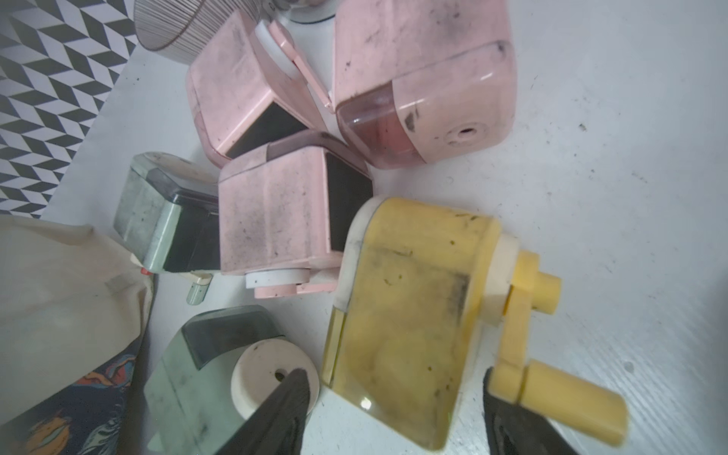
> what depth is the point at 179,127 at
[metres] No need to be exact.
0.27
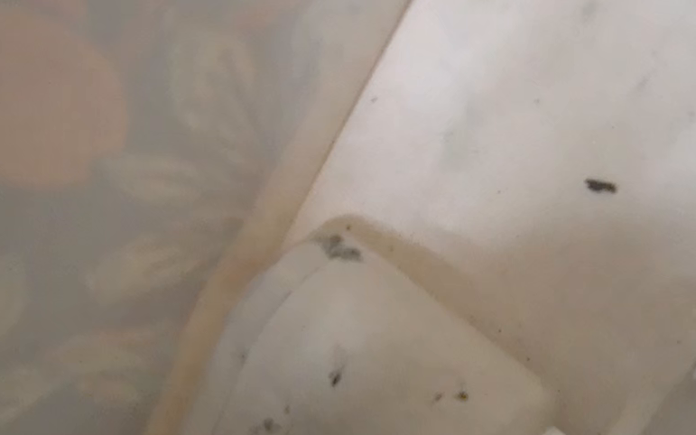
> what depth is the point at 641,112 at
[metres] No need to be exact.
0.11
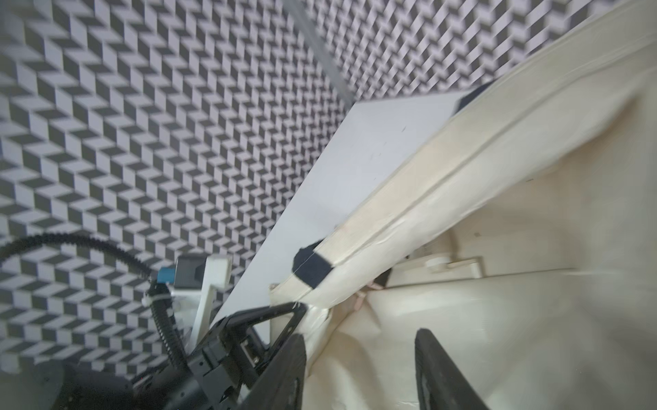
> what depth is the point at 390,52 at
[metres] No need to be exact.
0.54
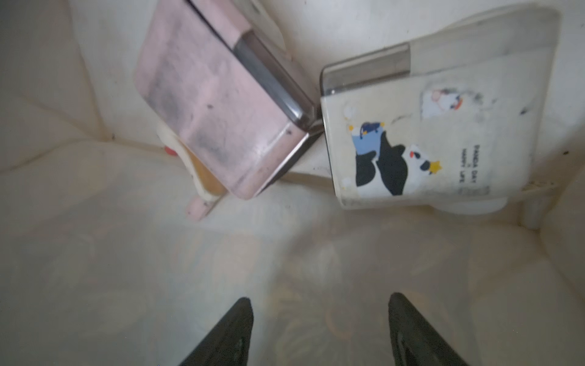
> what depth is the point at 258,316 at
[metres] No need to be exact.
0.17
